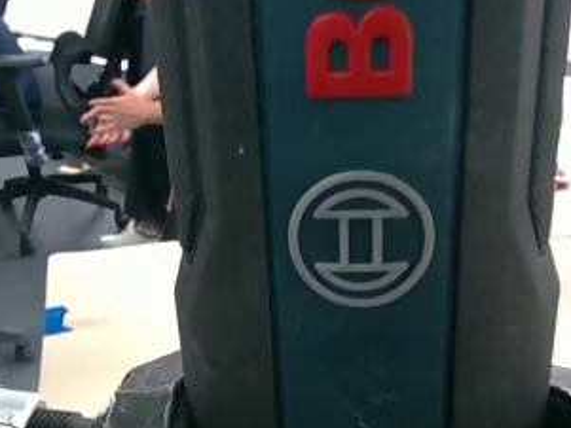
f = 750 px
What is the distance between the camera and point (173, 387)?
The distance from the camera to point (173, 387) is 7.6 centimeters.
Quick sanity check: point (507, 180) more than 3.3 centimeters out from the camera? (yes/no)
yes
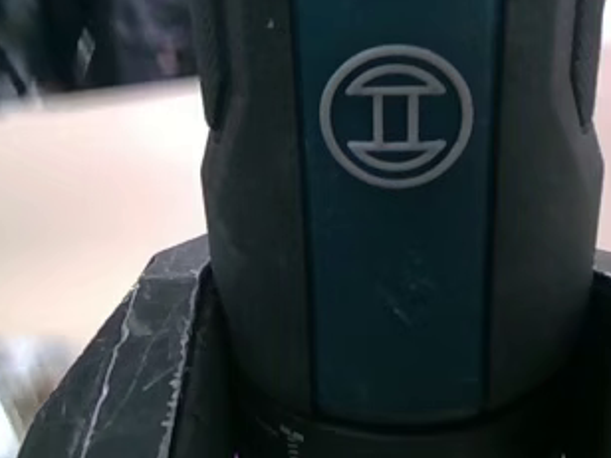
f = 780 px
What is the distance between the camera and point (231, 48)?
The distance from the camera to point (231, 48) is 6.2 centimeters.
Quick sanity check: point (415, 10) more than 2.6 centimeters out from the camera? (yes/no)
yes
